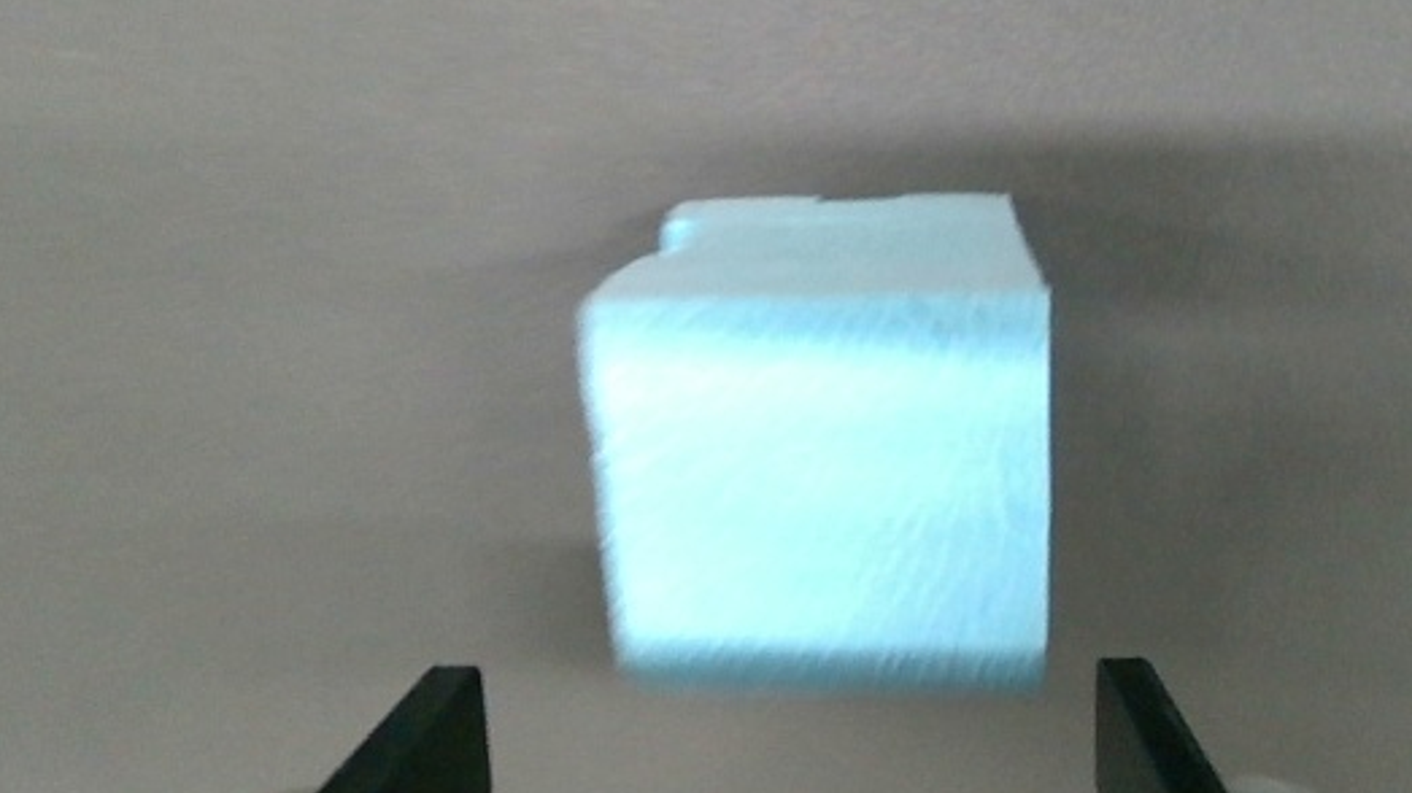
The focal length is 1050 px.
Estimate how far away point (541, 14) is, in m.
0.175
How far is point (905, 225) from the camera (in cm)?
16.4
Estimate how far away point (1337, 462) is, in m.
0.194
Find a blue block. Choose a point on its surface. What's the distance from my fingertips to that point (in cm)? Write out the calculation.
Where the fingertips would meet: pixel (795, 730), depth ≈ 16.4 cm
Blue block: pixel (819, 376), depth ≈ 12.3 cm
Ahead = object depth - fingertip depth = 12.3 - 16.4 = -4.1 cm
Right of the fingertips ≈ 0.5 cm
Down from the fingertips ≈ -5.7 cm
Straight-line distance = √(ahead² + right² + down²) = √((-4.1)² + 0.5² + (-5.7)²) = 7.0 cm
